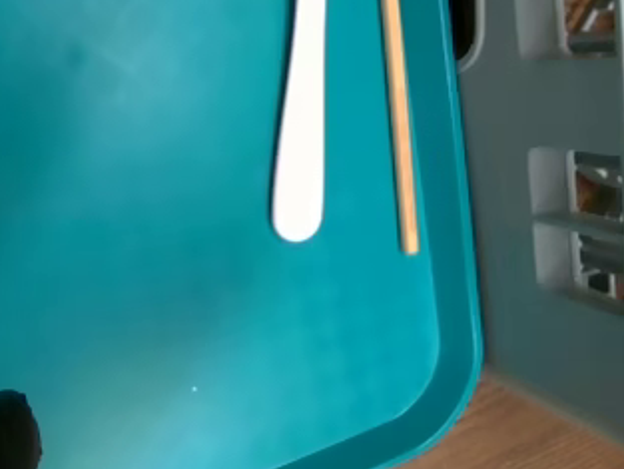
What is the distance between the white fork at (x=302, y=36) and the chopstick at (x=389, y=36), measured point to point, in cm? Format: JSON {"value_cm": 4.1}
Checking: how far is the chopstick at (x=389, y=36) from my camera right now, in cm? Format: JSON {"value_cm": 27.3}
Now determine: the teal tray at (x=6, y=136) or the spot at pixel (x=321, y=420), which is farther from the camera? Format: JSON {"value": "spot at pixel (x=321, y=420)"}
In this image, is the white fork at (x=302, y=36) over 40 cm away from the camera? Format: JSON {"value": false}
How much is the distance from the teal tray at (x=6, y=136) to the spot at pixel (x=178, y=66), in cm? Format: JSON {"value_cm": 6.6}
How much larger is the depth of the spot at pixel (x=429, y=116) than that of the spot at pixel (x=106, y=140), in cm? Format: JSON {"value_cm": 4.1}
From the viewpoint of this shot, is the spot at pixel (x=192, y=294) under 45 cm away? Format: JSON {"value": true}
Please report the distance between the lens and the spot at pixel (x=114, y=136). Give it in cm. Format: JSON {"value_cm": 24.5}
